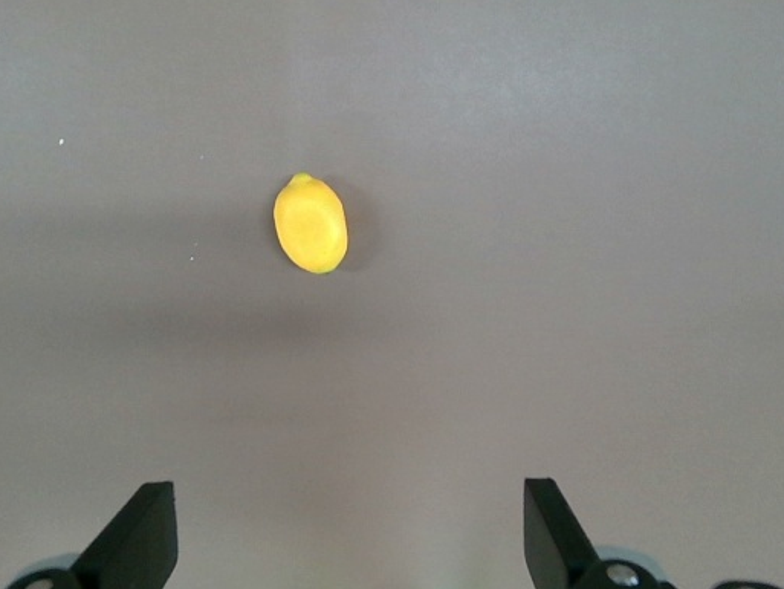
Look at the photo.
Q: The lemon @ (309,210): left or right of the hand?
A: left
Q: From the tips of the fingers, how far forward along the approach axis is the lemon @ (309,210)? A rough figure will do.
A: about 35 centimeters
